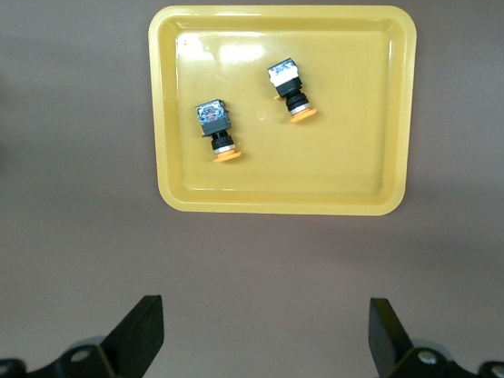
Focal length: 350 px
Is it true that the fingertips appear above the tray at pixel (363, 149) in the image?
No.
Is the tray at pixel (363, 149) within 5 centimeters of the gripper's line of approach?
No.
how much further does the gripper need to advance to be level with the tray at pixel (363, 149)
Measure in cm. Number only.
32.8
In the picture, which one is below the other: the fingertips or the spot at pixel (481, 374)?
The spot at pixel (481, 374).
